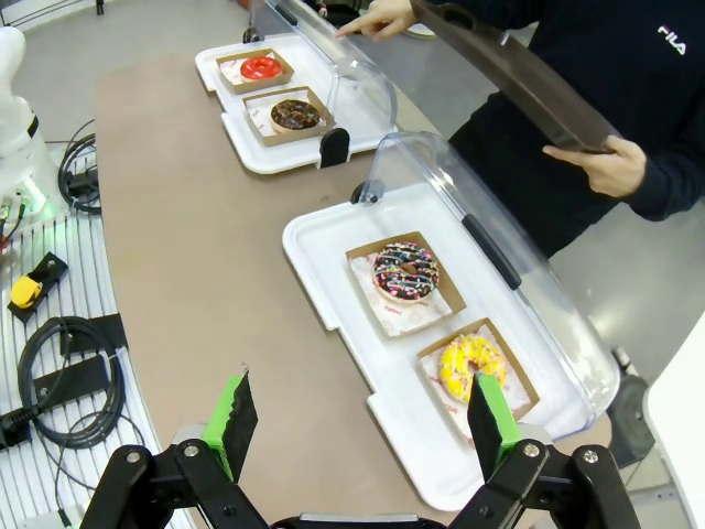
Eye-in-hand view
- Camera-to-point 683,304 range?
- 79.1 in.
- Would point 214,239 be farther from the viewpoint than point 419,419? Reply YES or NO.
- YES.
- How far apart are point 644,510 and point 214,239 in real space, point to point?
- 70.8 in.
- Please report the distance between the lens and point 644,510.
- 42.7 in.
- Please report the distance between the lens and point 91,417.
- 20.5 in.
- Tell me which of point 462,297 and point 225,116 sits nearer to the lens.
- Point 462,297.
